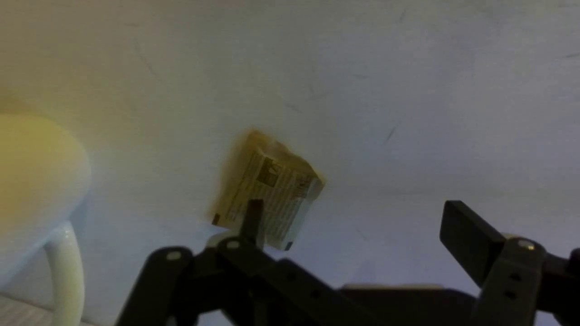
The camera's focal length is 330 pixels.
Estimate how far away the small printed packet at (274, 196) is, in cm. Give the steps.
Actual size ≈ 4.9 cm
Endpoints: (230, 175), (306, 211)
Apparent size = √((306 - 230)² + (211 - 175)²) = 84 px
Distance = focal length · actual size / apparent size = 330 · 4.9 / 84 = 19.3 cm
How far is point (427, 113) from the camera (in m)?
0.183
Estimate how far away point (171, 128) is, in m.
0.182
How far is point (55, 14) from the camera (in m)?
0.164
